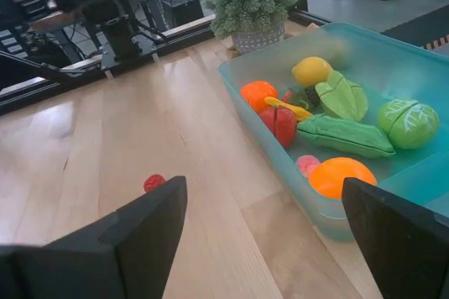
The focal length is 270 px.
Prompt: Hit the green pod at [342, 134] from its right side, as seen in the image: would it move toward the picture's middle?
Options: yes | no
Response: yes

Prompt: In which direction, left or right, would the lemon travel across the frame if it were brought toward the middle?
Options: left | right
Response: left

